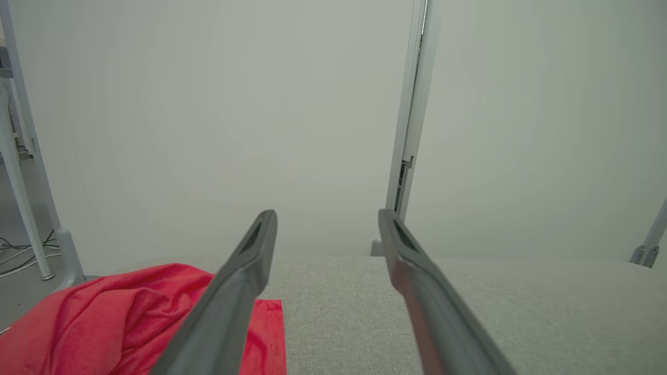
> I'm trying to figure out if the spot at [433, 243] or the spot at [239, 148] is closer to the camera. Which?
The spot at [239, 148].
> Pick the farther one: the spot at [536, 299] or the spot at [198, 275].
The spot at [536, 299].
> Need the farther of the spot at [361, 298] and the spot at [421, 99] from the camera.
The spot at [421, 99].
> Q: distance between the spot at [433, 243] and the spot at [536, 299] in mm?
447 millimeters.
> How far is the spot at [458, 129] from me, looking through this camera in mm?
701 millimeters.
